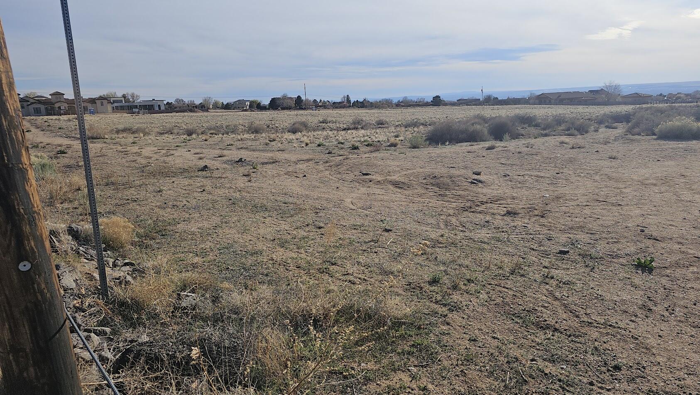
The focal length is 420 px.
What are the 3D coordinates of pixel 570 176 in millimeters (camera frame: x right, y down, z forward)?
(6915, -670, 13141)

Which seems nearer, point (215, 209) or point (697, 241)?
point (697, 241)

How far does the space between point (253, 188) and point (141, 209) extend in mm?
3227

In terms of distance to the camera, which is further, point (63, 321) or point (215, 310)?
point (215, 310)

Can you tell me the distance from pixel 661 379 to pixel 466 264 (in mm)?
2884

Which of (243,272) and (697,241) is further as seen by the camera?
(697,241)

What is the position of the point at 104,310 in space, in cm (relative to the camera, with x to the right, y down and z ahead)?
(-262, 120, 447)

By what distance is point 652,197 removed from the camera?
10.2 metres

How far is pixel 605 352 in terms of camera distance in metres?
4.10

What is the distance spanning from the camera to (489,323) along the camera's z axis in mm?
4711

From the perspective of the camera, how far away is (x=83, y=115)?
15.3 feet

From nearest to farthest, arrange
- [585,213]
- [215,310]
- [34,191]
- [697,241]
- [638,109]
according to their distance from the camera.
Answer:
[34,191] → [215,310] → [697,241] → [585,213] → [638,109]

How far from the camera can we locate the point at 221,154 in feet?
62.4

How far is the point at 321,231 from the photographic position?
26.3 feet

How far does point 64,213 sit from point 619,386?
9982 millimetres

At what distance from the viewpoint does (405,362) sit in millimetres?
3977

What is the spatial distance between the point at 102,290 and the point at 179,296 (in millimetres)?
835

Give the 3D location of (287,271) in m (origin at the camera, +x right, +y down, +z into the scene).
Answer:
(-0.90, 1.07, 6.10)

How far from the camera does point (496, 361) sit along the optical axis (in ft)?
13.1

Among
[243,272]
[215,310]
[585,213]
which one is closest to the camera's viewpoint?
[215,310]

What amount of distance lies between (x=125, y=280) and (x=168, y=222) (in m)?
3.31

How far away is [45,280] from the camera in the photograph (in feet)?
6.92

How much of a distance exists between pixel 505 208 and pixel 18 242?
9206 millimetres
